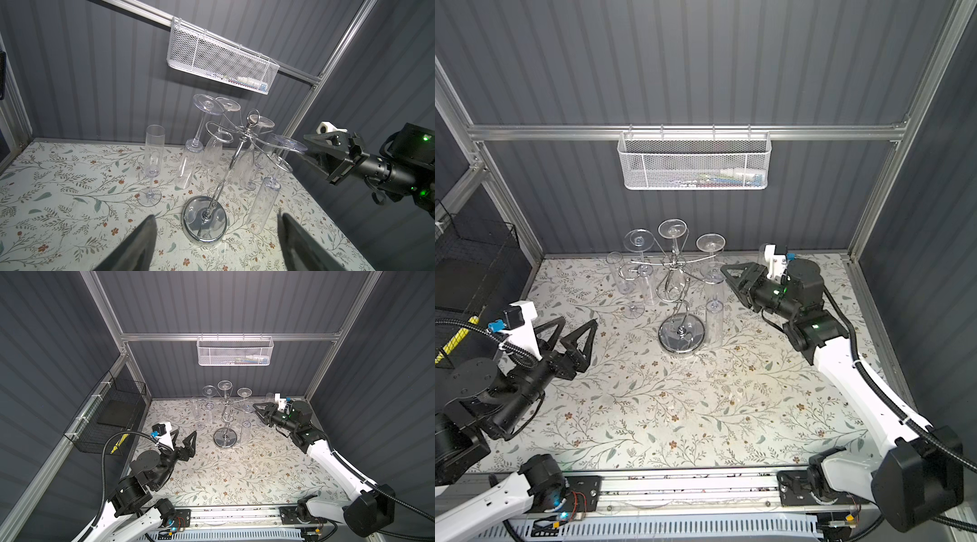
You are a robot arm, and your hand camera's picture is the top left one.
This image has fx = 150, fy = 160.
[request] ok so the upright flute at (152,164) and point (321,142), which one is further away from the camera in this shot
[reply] The upright flute at (152,164)
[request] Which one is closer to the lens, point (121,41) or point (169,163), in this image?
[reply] Point (121,41)
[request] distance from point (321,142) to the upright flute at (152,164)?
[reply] 40.3cm
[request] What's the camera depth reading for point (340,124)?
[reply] 73.4cm
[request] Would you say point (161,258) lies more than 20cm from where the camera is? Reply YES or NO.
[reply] YES
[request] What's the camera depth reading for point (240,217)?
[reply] 53.9cm
